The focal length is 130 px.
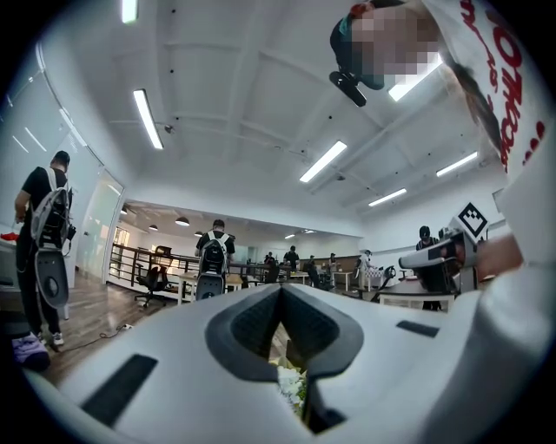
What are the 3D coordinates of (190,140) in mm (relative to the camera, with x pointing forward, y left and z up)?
(2554, 2154, 2001)

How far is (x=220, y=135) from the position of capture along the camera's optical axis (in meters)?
2.571

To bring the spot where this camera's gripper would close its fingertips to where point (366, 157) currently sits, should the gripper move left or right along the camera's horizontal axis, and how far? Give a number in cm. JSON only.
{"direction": "right", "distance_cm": 204.3}

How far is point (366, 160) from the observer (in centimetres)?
284.3

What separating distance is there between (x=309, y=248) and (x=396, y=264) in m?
3.409

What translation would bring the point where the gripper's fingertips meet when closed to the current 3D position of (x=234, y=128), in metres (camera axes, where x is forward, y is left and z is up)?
(2.330, 0.981, 2.087)

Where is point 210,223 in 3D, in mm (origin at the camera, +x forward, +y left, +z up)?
(5721, 3171, -93)

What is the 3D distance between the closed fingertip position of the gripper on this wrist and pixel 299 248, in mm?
5376

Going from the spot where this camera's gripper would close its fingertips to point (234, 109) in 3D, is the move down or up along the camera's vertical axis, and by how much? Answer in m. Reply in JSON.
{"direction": "up", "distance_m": 2.227}

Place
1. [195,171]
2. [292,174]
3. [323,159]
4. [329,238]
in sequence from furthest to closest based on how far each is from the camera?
[329,238] > [292,174] > [195,171] > [323,159]

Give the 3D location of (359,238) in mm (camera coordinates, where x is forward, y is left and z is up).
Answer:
(5205, -3534, -775)

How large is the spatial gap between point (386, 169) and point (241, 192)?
4.117m

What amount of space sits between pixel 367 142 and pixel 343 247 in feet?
14.273

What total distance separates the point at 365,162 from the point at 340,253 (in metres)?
3.796

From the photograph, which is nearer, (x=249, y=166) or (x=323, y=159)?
(x=323, y=159)

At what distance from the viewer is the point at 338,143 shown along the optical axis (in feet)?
5.739

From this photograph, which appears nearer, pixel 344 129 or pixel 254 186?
pixel 344 129

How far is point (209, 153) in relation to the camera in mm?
3067

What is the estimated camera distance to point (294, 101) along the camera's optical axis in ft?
6.255

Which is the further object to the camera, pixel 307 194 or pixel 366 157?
pixel 307 194

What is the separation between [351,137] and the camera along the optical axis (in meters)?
2.391

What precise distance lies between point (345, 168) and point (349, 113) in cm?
141.1

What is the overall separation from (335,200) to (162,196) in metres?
5.547

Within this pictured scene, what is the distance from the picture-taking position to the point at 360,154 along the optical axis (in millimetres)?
2635

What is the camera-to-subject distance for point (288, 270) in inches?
130.29

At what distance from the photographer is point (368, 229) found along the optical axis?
487.6cm

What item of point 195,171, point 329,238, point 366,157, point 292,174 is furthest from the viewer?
point 329,238
